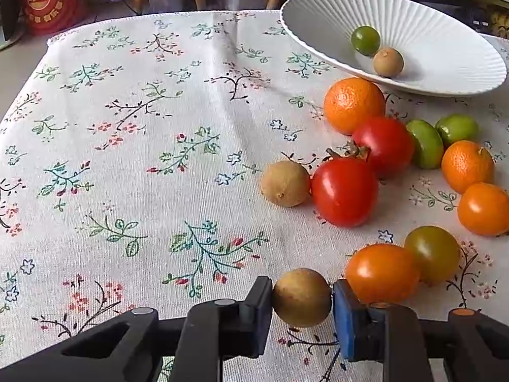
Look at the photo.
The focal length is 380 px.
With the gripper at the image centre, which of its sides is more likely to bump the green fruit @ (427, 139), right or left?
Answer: right
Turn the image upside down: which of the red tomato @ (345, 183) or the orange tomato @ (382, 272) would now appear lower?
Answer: the red tomato
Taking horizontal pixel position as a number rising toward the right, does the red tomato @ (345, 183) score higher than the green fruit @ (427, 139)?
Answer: no
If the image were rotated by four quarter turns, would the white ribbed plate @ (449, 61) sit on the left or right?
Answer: right
